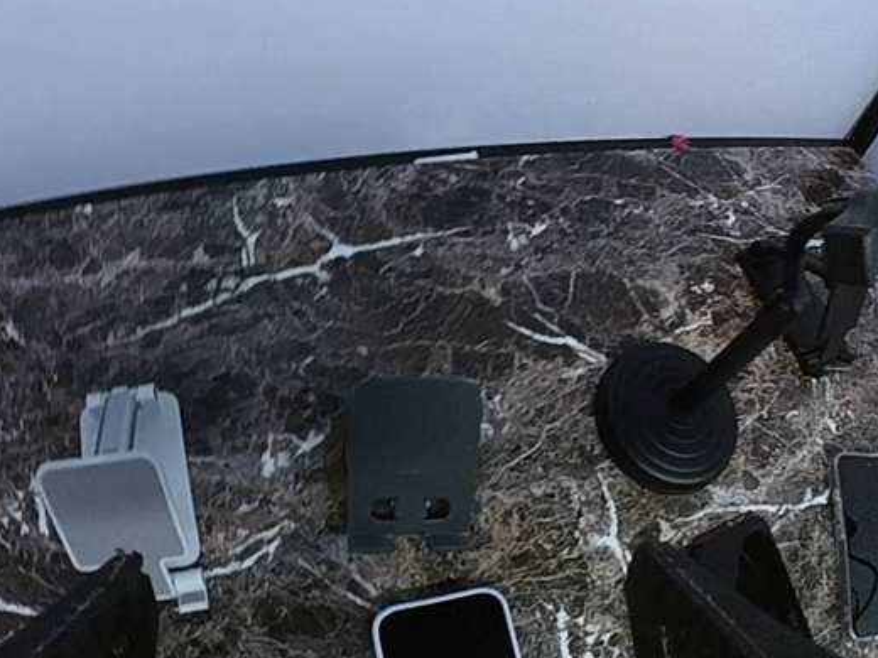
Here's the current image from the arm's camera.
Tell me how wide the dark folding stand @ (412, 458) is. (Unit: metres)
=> 0.068 metres
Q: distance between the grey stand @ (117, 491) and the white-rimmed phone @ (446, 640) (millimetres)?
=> 185 millimetres
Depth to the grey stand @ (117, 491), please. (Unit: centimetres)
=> 24.3 centimetres
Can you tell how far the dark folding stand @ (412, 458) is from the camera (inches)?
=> 11.4 inches
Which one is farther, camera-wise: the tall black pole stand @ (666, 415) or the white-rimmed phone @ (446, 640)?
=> the tall black pole stand
